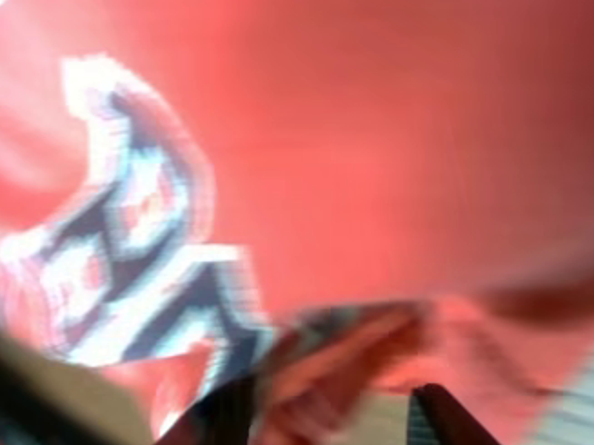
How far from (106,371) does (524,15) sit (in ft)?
0.88

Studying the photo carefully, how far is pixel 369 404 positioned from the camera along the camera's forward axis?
16.2 cm

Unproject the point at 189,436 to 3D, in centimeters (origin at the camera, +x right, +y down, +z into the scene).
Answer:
(-1.3, 2.6, 7.3)

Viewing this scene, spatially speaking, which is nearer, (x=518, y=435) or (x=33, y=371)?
(x=518, y=435)

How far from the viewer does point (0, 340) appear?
1.273 ft

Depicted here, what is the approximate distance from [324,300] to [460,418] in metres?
0.07

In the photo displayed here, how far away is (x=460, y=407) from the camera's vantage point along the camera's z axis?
81mm

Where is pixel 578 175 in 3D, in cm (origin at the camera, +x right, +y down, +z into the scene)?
(4.6, -0.8, 9.3)

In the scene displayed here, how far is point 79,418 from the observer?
0.36m

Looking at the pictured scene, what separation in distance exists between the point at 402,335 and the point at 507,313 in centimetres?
2.8

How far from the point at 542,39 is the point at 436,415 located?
56mm

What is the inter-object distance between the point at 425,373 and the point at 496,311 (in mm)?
29

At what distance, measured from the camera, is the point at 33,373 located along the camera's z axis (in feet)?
1.24

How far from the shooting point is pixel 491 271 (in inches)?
4.49

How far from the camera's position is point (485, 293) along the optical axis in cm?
11.7

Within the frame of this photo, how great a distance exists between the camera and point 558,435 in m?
0.12

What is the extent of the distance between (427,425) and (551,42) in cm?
5.9

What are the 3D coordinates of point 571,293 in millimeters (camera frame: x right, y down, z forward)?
(50, 13, 105)

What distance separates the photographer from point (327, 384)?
0.14m
